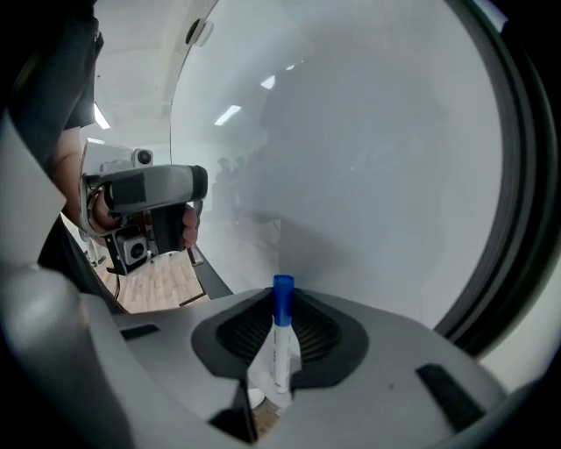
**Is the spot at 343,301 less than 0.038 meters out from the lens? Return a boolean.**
false

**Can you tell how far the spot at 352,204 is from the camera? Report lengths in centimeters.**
7.5 centimeters

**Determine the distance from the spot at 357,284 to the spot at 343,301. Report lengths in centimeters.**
1.6 centimeters

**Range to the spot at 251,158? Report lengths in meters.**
0.130 meters

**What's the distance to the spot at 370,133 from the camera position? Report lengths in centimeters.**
5.7 centimeters

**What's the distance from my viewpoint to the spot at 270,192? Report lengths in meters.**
0.123 meters

